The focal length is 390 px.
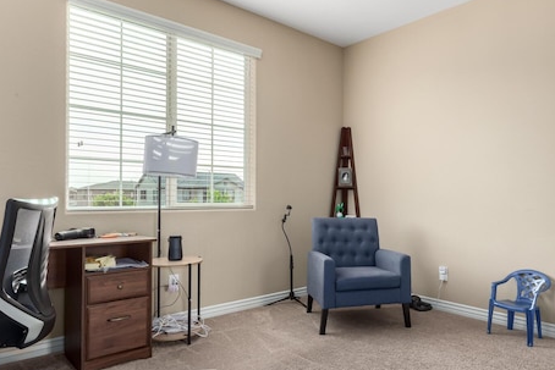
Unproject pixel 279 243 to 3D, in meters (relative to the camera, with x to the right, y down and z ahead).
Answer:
(0.03, 0.64, 4.27)

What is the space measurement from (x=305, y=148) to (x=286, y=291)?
1609 millimetres

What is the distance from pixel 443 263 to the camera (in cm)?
377

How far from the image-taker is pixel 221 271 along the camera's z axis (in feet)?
12.5

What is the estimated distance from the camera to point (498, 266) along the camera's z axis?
333 centimetres

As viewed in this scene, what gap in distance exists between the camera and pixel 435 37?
12.7 feet

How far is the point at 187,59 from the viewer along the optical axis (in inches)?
147

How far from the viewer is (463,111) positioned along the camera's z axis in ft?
11.9

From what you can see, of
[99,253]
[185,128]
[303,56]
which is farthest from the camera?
[303,56]

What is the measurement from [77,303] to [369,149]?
3.24 m

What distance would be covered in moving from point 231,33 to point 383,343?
10.4 ft

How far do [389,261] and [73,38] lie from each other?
3111 mm

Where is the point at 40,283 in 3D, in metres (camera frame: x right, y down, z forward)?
(-1.21, 0.52, 2.19)

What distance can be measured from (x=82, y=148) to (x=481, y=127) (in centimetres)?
340

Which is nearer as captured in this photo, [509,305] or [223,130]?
[509,305]

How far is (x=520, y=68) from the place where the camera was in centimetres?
322

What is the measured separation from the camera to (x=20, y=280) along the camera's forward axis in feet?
6.79

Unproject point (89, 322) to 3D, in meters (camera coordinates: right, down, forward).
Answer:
(-1.17, 0.87, 2.62)

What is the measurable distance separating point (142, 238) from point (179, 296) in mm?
922

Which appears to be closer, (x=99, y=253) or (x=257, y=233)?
(x=99, y=253)

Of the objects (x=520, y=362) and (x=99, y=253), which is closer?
(x=520, y=362)

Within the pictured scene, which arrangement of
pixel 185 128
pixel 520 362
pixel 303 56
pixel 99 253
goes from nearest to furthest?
pixel 520 362 < pixel 99 253 < pixel 185 128 < pixel 303 56

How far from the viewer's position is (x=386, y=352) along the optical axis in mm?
2769
